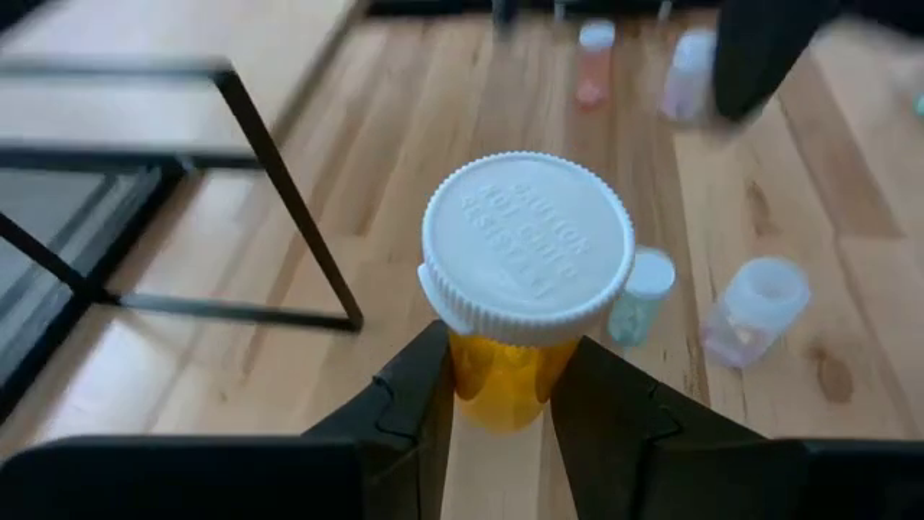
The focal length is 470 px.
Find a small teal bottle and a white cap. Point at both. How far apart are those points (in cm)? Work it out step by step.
Small teal bottle: at (653, 275), depth ≈ 22.8 cm
White cap: at (527, 226), depth ≈ 6.4 cm
Offset across the image ≈ 8.4 cm
Depth offset = 22.8 − 6.4 = 16.4 cm
Total distance = √(offset across the image² + depth offset²) = √(8.4² + 16.4²) = 18.4 cm
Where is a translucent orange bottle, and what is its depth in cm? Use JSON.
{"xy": [598, 31], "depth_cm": 36.3}
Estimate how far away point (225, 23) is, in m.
0.244
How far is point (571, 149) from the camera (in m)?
0.374
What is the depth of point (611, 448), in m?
0.071
